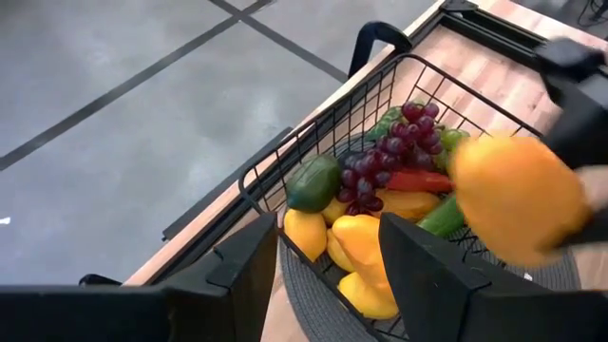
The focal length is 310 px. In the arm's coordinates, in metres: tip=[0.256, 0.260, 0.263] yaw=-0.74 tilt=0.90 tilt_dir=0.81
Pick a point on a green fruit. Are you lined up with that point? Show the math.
Green fruit: at (313, 182)
Going straight down, the gripper lands at: (309, 320)
Error right in the image ≈ 0.003 m
Error up in the image ≈ 0.129 m
Image right, in the arm's axes = (cos(yaw), sin(yaw)) = (cos(-0.74), sin(-0.74)) = (0.738, -0.674)
Image up, in the arm's axes = (-sin(yaw), cos(yaw)) = (0.674, 0.738)
Move = error right × image right + error up × image up = 0.003 × (0.738, -0.674) + 0.129 × (0.674, 0.738) = (0.089, 0.093) m
Target = tip + move = (0.256, 0.260) + (0.089, 0.093) = (0.345, 0.353) m
Distance to move = √(0.089² + 0.093²) = 0.129 m
Lined up (within 0.02 m)? 0.129 ≥ 0.02, so no
